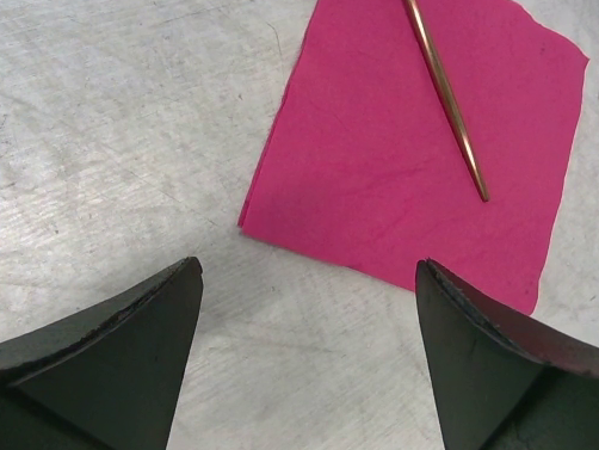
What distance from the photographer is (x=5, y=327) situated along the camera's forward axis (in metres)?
0.203

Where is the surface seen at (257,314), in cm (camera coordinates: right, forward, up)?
(-2.1, 23.8, -4.5)

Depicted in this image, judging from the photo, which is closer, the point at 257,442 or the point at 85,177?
the point at 85,177

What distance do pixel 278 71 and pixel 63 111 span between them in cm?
10.4

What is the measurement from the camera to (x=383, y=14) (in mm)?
266

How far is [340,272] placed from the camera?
25.4cm

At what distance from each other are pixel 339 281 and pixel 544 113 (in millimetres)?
185

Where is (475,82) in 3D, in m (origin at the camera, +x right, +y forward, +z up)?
(0.110, 0.285, 0.089)

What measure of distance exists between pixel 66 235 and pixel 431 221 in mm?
190

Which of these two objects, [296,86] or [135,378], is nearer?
[135,378]

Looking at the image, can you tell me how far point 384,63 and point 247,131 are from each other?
91 mm

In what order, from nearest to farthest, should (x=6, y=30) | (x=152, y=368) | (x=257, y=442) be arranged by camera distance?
(x=152, y=368) → (x=6, y=30) → (x=257, y=442)

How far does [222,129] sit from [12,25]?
9.9 cm

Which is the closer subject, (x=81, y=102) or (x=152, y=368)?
(x=152, y=368)

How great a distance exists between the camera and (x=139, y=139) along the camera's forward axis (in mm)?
223

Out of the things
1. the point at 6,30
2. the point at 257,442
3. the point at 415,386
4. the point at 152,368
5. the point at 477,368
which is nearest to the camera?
the point at 477,368

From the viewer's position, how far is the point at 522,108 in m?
0.298

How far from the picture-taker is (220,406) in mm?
231

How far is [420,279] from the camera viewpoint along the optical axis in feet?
0.472

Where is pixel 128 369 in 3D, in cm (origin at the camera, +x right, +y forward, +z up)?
(-3.4, 9.7, -2.9)

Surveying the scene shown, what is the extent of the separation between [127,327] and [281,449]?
0.173 m

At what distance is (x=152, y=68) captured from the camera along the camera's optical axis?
22.6 cm

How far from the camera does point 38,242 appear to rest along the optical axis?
0.208 metres
